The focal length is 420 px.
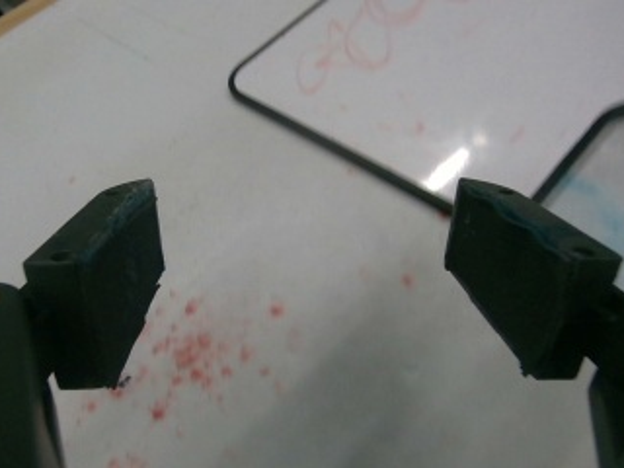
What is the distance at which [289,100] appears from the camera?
20.1 cm

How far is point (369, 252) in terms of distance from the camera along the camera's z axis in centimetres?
15.3

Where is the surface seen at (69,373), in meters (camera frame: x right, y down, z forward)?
(-0.046, 0.026, 0.077)

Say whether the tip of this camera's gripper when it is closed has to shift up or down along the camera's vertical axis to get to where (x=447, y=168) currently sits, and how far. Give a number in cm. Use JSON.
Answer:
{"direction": "up", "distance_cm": 2.0}

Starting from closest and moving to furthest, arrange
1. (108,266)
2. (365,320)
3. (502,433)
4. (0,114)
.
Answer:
(108,266) < (502,433) < (365,320) < (0,114)

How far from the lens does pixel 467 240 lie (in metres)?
0.11

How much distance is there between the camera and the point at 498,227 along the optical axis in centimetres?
9.4

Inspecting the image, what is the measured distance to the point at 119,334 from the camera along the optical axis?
84mm

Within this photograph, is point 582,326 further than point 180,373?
No

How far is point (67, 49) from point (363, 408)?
11.83 inches

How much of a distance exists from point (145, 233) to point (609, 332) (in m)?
0.10

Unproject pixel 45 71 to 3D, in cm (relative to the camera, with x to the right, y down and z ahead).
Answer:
(-17.9, -10.9, 27.0)

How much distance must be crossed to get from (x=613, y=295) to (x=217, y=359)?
0.11 metres

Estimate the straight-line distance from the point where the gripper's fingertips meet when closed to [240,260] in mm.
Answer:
61

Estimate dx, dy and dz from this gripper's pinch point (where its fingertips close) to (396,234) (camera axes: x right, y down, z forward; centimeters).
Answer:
(3.3, 0.5, 4.7)

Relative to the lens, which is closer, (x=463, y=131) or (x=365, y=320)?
(x=365, y=320)

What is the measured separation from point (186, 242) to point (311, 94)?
3.59 inches

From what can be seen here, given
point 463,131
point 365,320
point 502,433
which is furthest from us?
point 463,131

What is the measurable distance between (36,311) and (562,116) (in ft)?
0.59

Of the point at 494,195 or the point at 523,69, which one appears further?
the point at 523,69

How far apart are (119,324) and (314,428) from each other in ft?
0.23

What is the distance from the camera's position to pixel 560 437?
0.11 metres

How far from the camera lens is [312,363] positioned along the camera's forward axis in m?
0.14

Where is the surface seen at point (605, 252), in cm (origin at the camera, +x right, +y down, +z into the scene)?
(5.2, 0.3, 7.8)

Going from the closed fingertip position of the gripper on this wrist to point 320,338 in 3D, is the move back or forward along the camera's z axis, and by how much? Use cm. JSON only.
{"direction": "forward", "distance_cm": 3.2}

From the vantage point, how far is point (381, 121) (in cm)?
18.2

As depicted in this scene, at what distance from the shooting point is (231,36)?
0.25m
